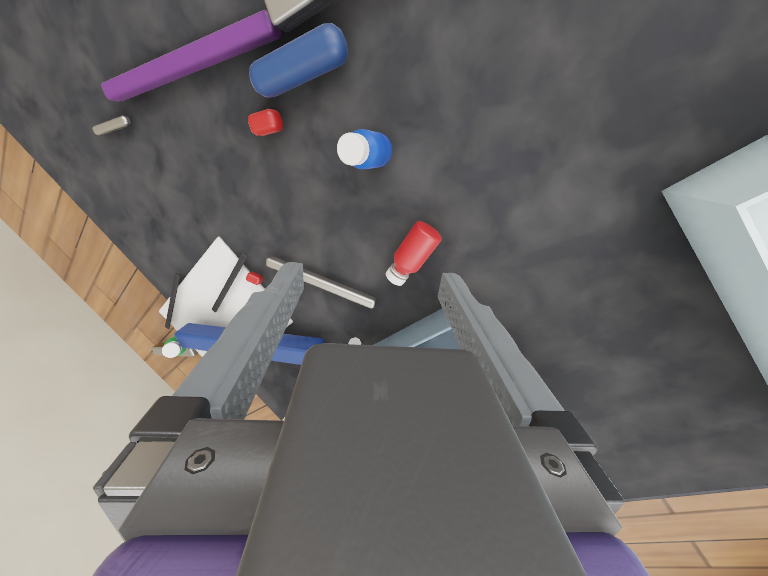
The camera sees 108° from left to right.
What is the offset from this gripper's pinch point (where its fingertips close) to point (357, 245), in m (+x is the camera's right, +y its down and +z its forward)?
(-0.021, -0.040, 0.130)

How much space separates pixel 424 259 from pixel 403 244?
2.4 cm

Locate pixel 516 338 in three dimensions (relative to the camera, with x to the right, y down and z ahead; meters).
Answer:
(0.135, 0.051, 0.287)

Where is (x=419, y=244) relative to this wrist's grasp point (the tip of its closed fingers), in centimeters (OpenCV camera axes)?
(3.8, -3.4, 8.0)

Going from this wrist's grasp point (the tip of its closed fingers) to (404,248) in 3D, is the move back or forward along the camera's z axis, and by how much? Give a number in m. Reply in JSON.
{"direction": "forward", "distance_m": 0.089}

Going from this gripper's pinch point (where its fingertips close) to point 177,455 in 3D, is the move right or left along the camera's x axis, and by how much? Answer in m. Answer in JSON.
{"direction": "left", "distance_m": 0.031}

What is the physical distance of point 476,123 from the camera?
0.730 ft

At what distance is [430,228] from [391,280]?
0.061 meters

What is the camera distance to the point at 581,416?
301 millimetres

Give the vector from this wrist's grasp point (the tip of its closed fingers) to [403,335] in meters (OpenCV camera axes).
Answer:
(0.028, 0.056, 0.136)

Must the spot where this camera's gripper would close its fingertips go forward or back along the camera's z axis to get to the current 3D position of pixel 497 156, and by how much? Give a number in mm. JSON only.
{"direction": "forward", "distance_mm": 59}

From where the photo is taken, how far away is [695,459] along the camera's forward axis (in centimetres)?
28.2

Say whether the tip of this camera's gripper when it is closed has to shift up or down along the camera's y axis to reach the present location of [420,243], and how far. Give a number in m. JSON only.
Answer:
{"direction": "up", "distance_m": 0.035}

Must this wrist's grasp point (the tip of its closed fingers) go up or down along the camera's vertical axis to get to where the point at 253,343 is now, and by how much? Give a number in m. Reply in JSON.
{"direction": "down", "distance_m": 0.023}

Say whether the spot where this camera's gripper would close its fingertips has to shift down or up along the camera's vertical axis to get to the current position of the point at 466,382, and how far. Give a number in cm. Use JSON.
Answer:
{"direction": "down", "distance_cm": 1.9}

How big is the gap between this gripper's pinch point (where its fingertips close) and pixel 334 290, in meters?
0.156

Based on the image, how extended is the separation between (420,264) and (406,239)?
0.027 metres

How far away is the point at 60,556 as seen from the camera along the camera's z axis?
83.6cm

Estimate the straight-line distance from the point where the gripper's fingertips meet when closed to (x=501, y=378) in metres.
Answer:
0.095

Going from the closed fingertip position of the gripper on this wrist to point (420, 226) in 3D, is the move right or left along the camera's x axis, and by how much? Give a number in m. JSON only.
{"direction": "right", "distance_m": 0.039}
